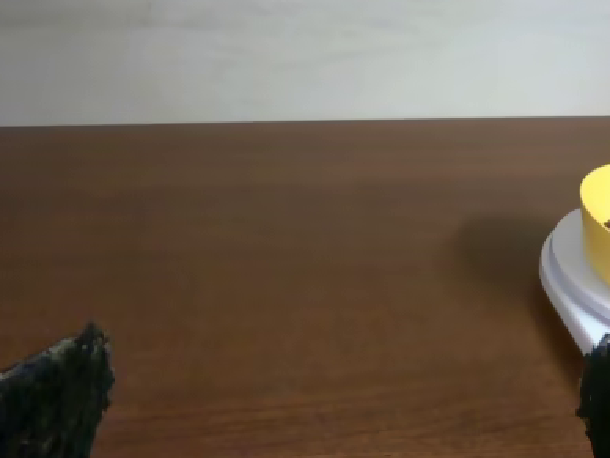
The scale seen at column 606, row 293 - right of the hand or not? yes
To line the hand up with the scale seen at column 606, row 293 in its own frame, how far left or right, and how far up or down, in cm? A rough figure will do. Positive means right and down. 15, 12
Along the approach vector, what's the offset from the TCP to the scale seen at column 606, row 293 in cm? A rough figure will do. 18
